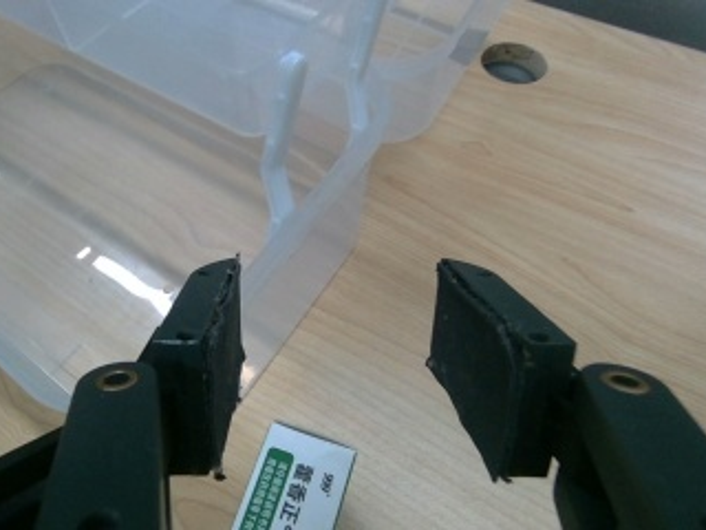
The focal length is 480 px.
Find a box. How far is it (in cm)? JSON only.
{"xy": [292, 500], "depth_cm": 13.6}
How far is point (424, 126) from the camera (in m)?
0.34
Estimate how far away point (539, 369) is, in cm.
7.0
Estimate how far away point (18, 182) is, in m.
0.33
